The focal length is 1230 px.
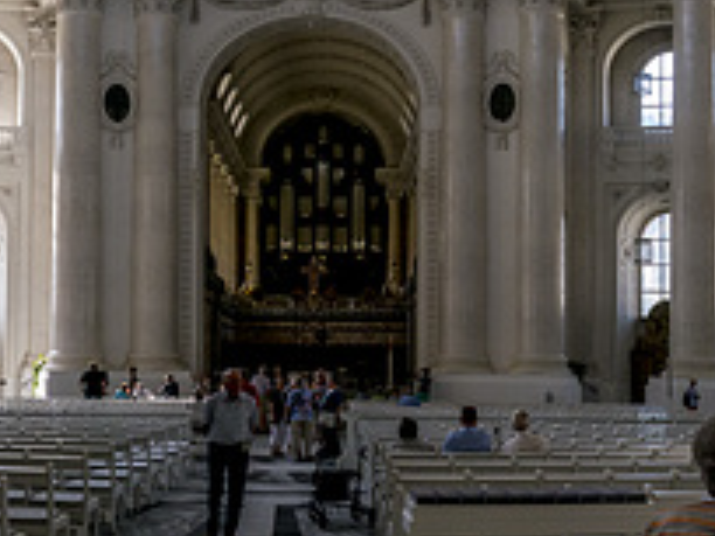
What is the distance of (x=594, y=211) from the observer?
31.9 metres

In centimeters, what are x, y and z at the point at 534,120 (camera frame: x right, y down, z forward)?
(390, -327, 2781)

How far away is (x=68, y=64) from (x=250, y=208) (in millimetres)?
17025

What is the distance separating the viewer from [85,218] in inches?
1078

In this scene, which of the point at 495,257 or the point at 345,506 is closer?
the point at 345,506

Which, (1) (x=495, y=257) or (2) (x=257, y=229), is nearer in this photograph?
(1) (x=495, y=257)

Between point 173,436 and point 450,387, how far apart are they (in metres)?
11.4

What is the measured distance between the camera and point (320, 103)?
45843 mm

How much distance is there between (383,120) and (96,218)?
19.1 meters

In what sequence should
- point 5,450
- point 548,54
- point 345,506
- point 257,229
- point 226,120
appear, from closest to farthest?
point 5,450, point 345,506, point 548,54, point 226,120, point 257,229

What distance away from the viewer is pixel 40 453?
10921mm

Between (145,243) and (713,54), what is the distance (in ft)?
42.7

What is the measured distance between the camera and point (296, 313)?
34.3 meters

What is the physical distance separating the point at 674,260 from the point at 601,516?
20161 mm

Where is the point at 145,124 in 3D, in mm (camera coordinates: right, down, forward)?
(-4882, -3281, 27970)

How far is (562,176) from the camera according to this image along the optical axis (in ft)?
92.8

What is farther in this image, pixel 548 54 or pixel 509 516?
pixel 548 54

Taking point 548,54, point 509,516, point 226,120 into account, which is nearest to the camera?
point 509,516

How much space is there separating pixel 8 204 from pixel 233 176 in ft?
35.7

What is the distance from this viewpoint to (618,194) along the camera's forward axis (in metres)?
32.0

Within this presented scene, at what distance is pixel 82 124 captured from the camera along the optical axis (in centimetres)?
2744

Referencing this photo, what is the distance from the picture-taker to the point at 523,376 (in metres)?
27.2

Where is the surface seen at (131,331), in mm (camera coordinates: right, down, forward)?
(-5215, 1453, 27913)
